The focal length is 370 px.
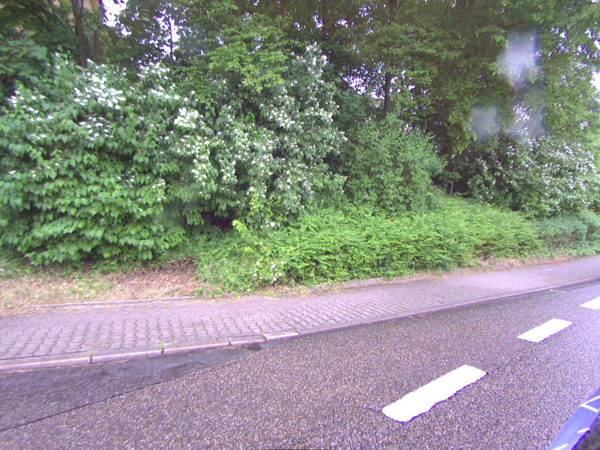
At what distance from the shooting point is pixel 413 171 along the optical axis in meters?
9.08

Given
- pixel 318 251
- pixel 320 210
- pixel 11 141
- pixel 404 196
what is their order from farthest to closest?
pixel 404 196 → pixel 320 210 → pixel 318 251 → pixel 11 141

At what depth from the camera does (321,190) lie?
366 inches

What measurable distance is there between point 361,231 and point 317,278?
4.68ft

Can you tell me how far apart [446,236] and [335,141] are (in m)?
3.44

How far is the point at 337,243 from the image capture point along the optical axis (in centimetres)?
744

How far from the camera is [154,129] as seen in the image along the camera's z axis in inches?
247

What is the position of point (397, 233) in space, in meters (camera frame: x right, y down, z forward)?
(2.15, 0.17, 8.24)

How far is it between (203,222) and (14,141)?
314 cm

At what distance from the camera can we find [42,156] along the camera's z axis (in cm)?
597

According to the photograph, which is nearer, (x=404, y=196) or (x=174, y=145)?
(x=174, y=145)

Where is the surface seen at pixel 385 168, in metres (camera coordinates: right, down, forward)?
(2.16, -1.39, 9.46)

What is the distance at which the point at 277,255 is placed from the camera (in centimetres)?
684

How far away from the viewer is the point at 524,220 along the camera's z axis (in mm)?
12785

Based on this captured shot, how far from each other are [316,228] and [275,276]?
1.66 m

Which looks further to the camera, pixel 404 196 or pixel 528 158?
pixel 528 158

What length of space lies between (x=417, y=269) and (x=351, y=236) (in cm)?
234

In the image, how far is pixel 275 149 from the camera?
772cm

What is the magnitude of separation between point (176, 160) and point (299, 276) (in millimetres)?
3183

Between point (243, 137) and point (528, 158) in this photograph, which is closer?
point (243, 137)

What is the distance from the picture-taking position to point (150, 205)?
6321 mm

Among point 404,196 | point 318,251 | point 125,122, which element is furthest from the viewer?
point 404,196

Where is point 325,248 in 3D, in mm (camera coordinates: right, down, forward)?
(487, 438, 7239)
